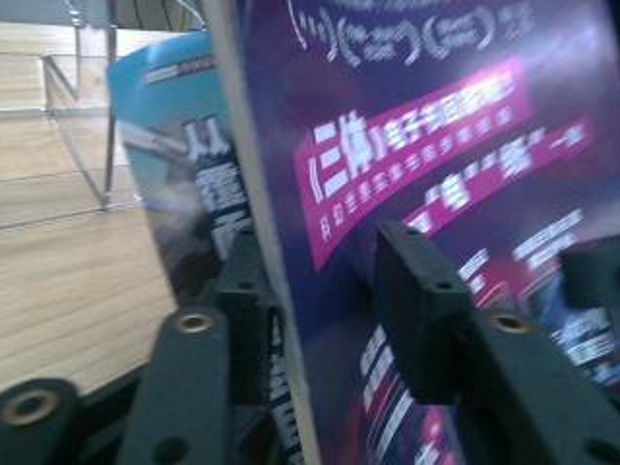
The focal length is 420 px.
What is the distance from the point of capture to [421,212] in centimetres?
14.3

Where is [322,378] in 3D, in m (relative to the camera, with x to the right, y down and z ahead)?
(0.003, 0.037, 0.107)

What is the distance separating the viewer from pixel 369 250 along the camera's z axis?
0.108 meters

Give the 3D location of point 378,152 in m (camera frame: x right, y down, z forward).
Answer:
(0.019, -0.023, 0.120)

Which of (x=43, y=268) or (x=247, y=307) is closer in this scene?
(x=247, y=307)

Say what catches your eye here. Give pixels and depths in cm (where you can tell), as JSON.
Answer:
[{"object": "teal book", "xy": [181, 175], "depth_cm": 13.5}, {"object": "cover", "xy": [452, 146]}]

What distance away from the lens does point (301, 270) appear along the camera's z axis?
0.091 m

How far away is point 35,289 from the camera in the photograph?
19.6cm

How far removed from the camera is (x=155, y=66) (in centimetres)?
12.1

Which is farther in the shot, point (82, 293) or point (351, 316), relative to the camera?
point (82, 293)

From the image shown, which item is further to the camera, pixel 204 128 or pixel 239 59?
pixel 204 128

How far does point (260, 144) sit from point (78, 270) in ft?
0.563

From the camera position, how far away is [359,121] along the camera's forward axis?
4.61 inches

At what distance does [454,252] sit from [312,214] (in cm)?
7.8

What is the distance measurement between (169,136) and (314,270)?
70 millimetres

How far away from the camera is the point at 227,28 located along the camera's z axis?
85 millimetres

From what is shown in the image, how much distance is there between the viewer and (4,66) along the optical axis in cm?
32.0

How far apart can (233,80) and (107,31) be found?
142mm
